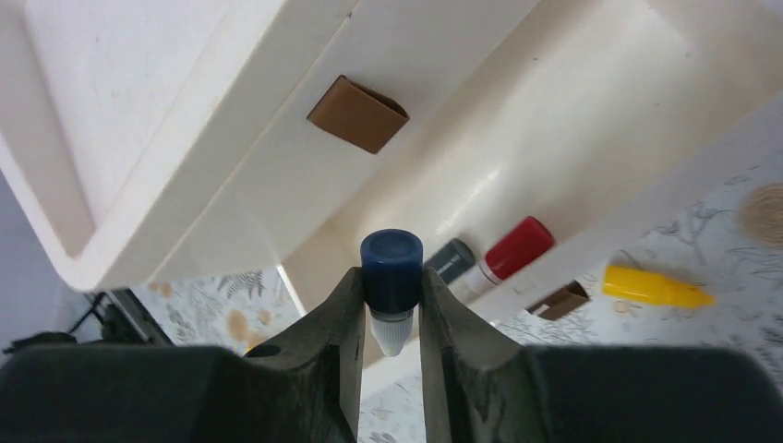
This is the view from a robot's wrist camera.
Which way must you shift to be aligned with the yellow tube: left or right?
right
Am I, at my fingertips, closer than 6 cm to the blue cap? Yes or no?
Yes
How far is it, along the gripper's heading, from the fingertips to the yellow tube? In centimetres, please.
5.1
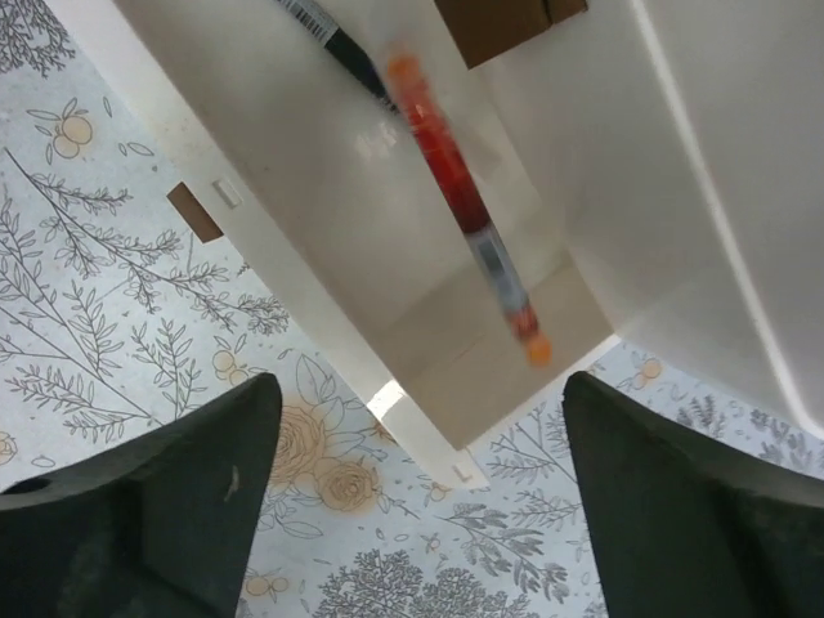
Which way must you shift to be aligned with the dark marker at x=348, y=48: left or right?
left
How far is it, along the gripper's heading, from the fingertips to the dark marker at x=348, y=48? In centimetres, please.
13.2
